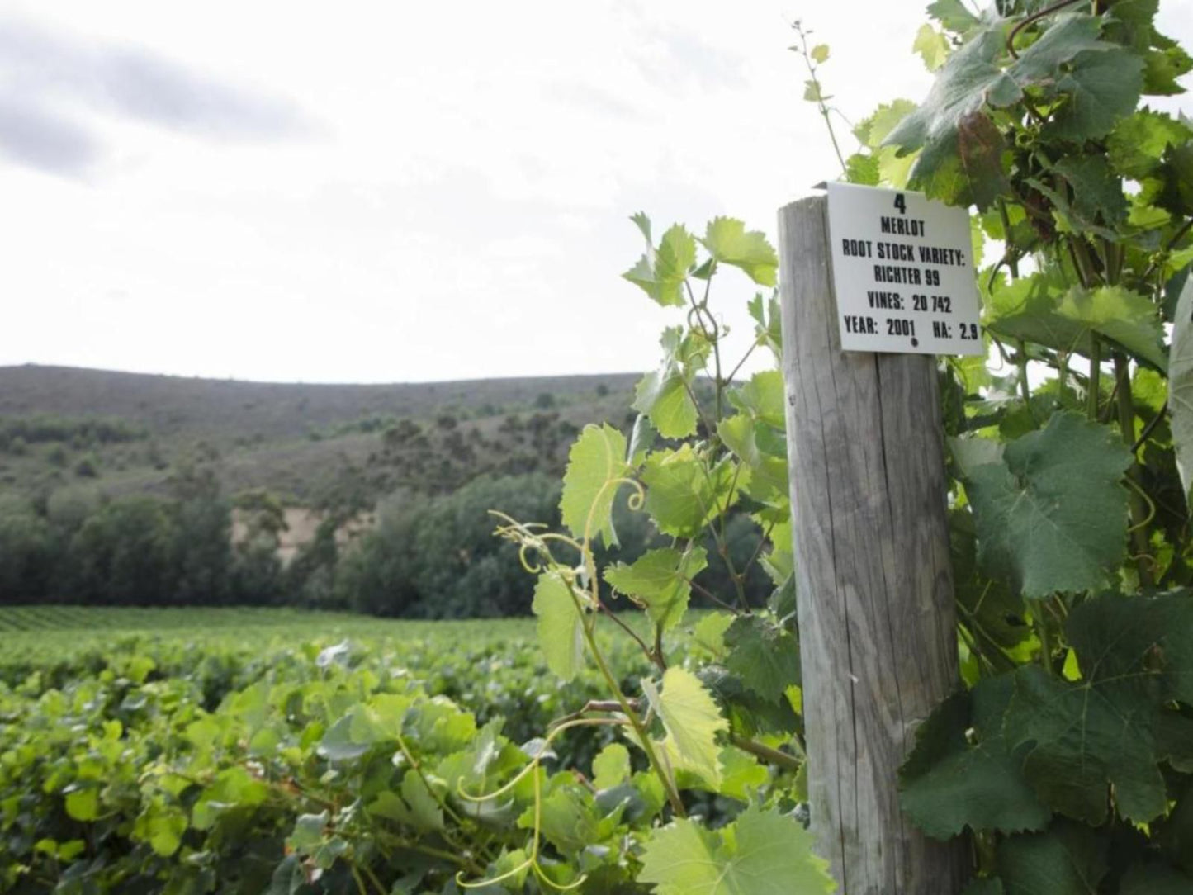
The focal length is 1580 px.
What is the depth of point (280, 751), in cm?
166.2
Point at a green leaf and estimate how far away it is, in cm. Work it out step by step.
Pixel: (1074, 316)
Opposite edges: (986, 302), (1162, 331)
Size in the image = √((1162 - 986)² + (331 - 302)²) = 178 px
True size ≈ 13.2 cm
Depth = focal length × true size / size in the image = 1580 × 13.2 / 178 = 117.2 cm
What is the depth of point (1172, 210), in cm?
125.1
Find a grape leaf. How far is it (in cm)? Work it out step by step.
Pixel: (1053, 506)
Opposite edges: (1021, 589), (1086, 423)
Size in the image = √((1086 - 1021)² + (589 - 423)²) = 178 px
True size ≈ 12.3 cm
Depth = focal length × true size / size in the image = 1580 × 12.3 / 178 = 109.2 cm
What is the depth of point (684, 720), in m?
1.166
